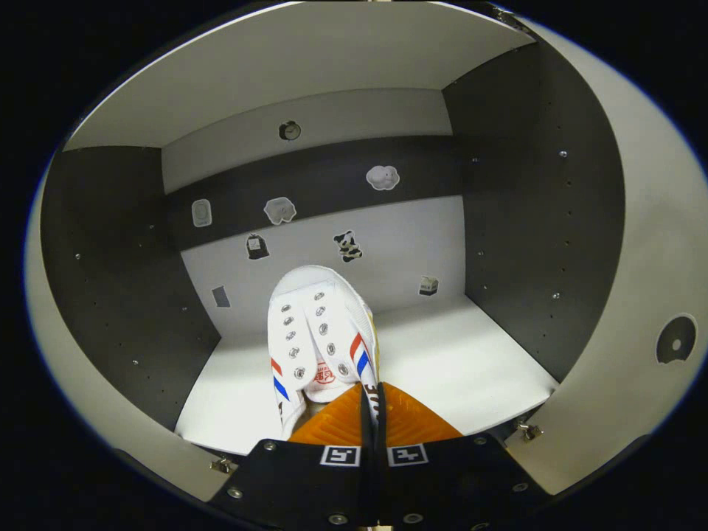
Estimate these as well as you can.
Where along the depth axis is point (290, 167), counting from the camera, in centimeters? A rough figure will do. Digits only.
34
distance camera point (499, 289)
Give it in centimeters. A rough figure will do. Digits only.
30
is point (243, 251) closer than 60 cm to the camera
Yes
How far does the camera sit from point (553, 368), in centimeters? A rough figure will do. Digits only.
17
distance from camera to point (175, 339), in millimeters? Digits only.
265
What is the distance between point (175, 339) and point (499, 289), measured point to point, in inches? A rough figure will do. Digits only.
20
